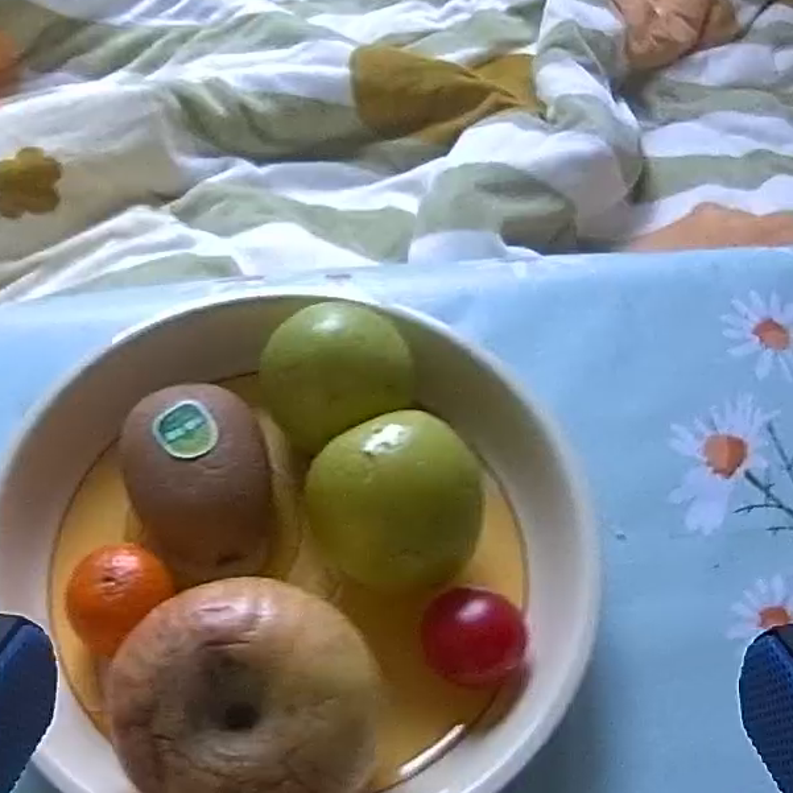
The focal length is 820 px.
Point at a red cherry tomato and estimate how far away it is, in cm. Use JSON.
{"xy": [470, 630], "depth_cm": 23.0}
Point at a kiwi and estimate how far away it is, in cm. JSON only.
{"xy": [191, 450], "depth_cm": 25.0}
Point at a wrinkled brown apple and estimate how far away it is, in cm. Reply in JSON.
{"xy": [243, 694], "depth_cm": 18.6}
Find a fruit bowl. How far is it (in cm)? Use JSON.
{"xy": [206, 343], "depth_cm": 29.6}
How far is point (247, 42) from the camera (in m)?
0.731
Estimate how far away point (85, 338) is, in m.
0.332
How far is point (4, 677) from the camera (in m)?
0.093
